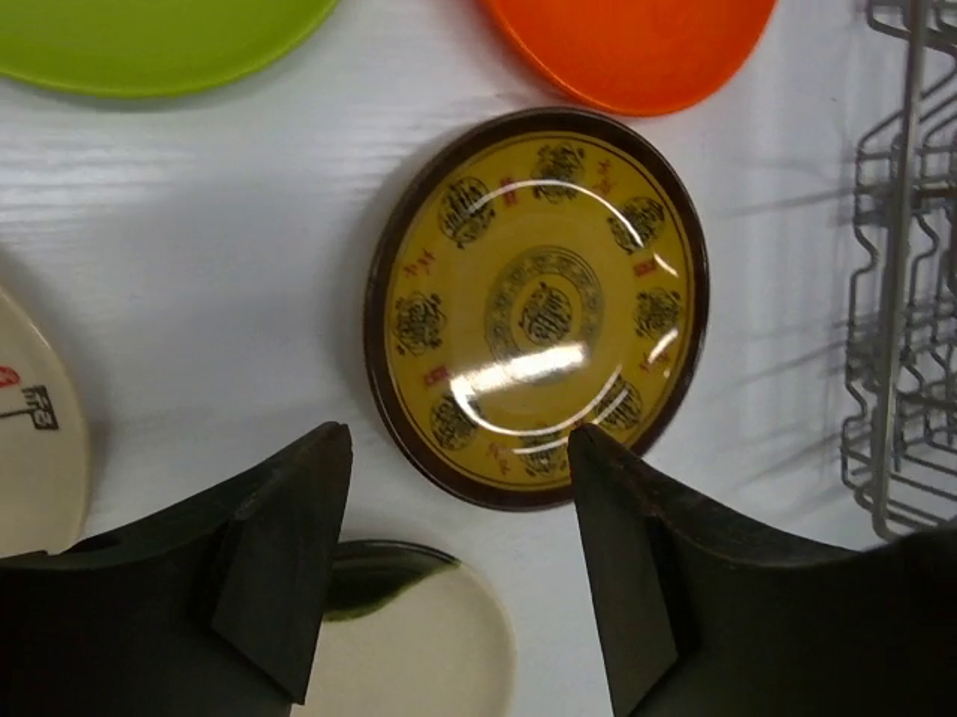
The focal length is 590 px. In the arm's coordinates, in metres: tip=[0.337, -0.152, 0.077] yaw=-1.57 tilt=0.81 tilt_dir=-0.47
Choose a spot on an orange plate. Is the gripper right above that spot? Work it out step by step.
Orange plate: at (630, 56)
Spot straight below the gripper: (394, 387)
Gap right in the image ≈ 0.096 m
Gap up in the image ≈ 0.118 m
Image right, in the arm's axes = (cos(yaw), sin(yaw)) = (cos(-1.57), sin(-1.57)) = (0.001, -1.000)
Image up, in the arm's axes = (-sin(yaw), cos(yaw)) = (1.000, 0.001)
Move = gap right * image right + gap up * image up = 0.096 * (0.001, -1.000) + 0.118 * (1.000, 0.001) = (0.118, -0.096) m
New position = tip + move = (0.337, -0.152) + (0.118, -0.096) = (0.455, -0.248) m
Distance to move = sqrt(0.118^2 + (-0.096)^2) = 0.152 m
Lined up (within 0.02 m)? 0.152 >= 0.02, so no
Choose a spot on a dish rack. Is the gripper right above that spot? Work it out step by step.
Dish rack: at (902, 484)
Spot straight below the gripper: (394, 387)
Gap right in the image ≈ 0.357 m
Gap up in the image ≈ -0.108 m
Image right, in the arm's axes = (cos(yaw), sin(yaw)) = (cos(-1.57), sin(-1.57)) = (0.001, -1.000)
Image up, in the arm's axes = (-sin(yaw), cos(yaw)) = (1.000, 0.001)
Move = gap right * image right + gap up * image up = 0.357 * (0.001, -1.000) + (-0.108) * (1.000, 0.001) = (-0.108, -0.357) m
New position = tip + move = (0.337, -0.152) + (-0.108, -0.357) = (0.229, -0.509) m
Distance to move = sqrt((-0.108)^2 + (-0.357)^2) = 0.373 m
Lined up (within 0.02 m)? 0.373 >= 0.02, so no
